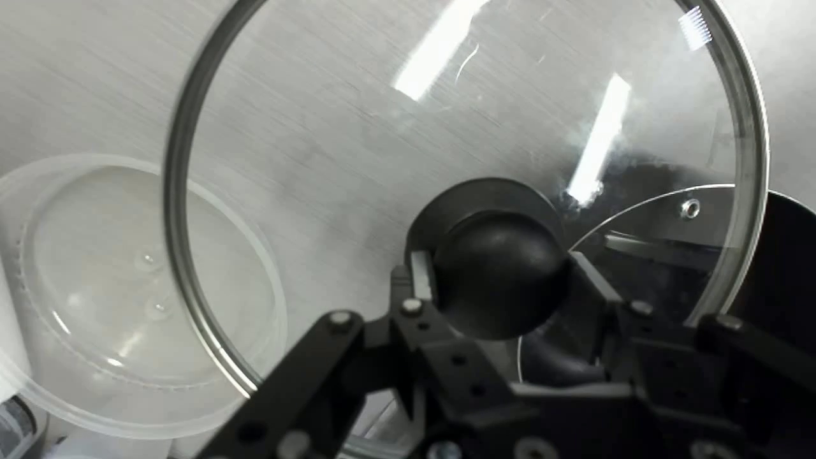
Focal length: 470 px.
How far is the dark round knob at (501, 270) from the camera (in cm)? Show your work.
Physical size ~ 4.3 cm
Endpoints: (494, 211), (510, 338)
Size in pixels = sqrt((510 - 494)**2 + (338 - 211)**2) = 128 px
Distance = focal length * physical size / size in pixels = 470 * 4.3 / 128 = 15.8 cm
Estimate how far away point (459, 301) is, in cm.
15.2
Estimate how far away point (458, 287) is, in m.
0.150
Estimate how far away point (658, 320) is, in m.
0.122
